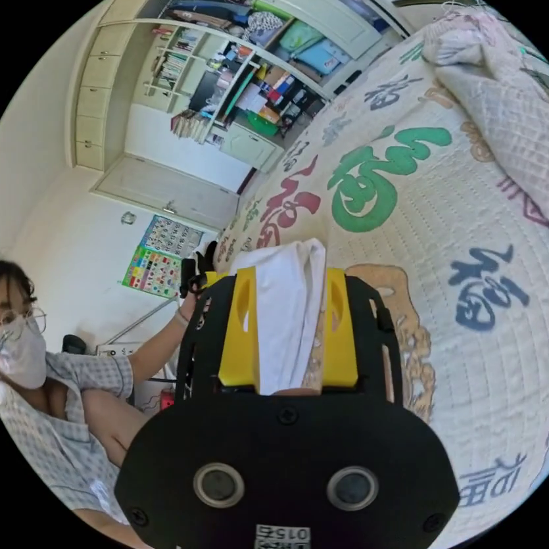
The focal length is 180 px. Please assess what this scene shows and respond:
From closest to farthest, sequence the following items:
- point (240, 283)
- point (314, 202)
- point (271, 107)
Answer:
point (240, 283), point (314, 202), point (271, 107)

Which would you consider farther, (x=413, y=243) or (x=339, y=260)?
(x=339, y=260)

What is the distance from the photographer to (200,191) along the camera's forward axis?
9.314ft

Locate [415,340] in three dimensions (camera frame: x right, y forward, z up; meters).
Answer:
(0.118, 0.121, -0.057)

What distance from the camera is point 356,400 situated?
46 mm

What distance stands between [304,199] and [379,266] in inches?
8.52

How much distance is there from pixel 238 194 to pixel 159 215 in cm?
157.3

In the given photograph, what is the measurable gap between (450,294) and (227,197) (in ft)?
11.525

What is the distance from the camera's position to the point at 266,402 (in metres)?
0.048

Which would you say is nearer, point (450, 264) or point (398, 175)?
point (450, 264)

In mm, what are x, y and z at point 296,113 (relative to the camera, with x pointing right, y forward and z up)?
(244, 1928, 2187)

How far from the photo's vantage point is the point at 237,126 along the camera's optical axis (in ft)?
5.555

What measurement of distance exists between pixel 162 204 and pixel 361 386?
9.986 feet

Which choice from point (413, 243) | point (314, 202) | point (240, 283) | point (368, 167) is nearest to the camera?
point (240, 283)

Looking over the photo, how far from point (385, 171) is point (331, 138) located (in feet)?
0.662

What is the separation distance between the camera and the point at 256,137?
6.007ft

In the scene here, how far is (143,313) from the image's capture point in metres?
1.751

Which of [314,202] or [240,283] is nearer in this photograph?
[240,283]

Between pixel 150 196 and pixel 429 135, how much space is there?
3112 millimetres

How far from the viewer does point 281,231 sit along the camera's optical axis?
0.380m

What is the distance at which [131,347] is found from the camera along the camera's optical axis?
1528 mm

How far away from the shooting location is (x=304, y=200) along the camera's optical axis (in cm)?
33.1

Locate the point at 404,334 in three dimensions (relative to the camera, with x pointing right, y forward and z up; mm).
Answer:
(113, 131, -54)
